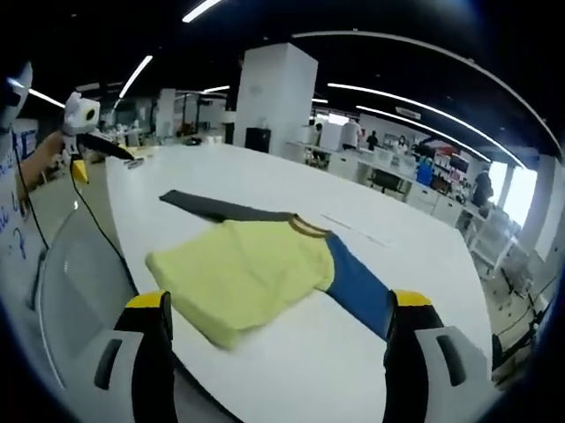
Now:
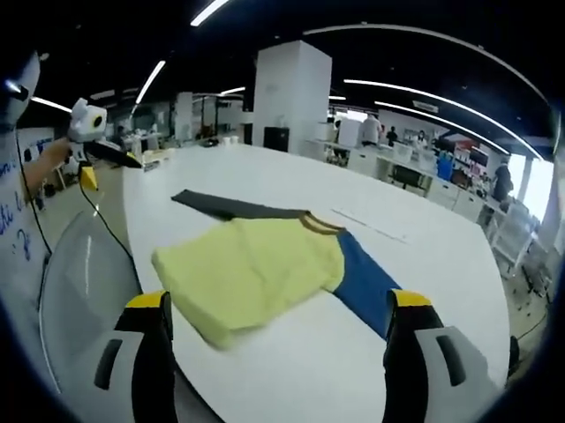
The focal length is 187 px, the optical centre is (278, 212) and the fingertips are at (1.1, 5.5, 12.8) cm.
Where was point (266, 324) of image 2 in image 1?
[266, 324]
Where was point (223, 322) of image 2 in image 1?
[226, 323]
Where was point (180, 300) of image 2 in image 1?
[180, 302]
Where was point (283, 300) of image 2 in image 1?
[281, 301]
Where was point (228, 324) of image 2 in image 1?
[230, 325]
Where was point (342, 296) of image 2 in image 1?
[336, 296]
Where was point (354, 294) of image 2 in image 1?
[346, 294]
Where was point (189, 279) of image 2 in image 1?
[187, 281]
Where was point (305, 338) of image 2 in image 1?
[304, 336]
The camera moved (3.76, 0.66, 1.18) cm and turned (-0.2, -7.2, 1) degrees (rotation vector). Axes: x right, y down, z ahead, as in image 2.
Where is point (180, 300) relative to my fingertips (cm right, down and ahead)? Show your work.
Match in image 1: (180, 302)
Lens distortion: significant, but it mostly cancels in the depth
With the camera's turn undone = (180, 302) rotated by (0.2, 7.2, -1) degrees = (210, 298)
Disparity in x = 210 - 180 = 30 px
Pixels from centre = 210 - 278 = -68 px
Depth = (focal length * move right - pixels from centre * move ahead) / disparity = (187 * 3.76 - (-68) * 1.18) / 30 = (703.12 - (-80.24)) / 30 = 783.36 / 30 = 26.1 cm
Right of the camera ≈ -16.7 cm
Down from the camera ≈ 15.1 cm
From the fingertips = (right, down, depth) - fingertips = (-16.7, 15.1, 26.1) - (1.1, 5.5, 12.8) = (-17.8, 9.6, 13.3) cm
Between the fingers? no
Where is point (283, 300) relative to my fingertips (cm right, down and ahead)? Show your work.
Match in image 1: (281, 301)
Lens distortion: small
With the camera's turn undone = (281, 301) rotated by (0.2, 7.2, -1) degrees = (306, 301)
Disparity in x = 306 - 283 = 23 px
Pixels from centre = 306 - 278 = 28 px
Depth = (focal length * move right - pixels from centre * move ahead) / disparity = (187 * 3.76 - 28 * 1.18) / 23 = (703.12 - 33.04) / 23 = 670.08 / 23 = 29.1 cm
Right of the camera ≈ 0.9 cm
Down from the camera ≈ 15.0 cm
From the fingertips = (right, down, depth) - fingertips = (0.9, 15.0, 29.1) - (1.1, 5.5, 12.8) = (-0.2, 9.5, 16.3) cm
Between the fingers? no
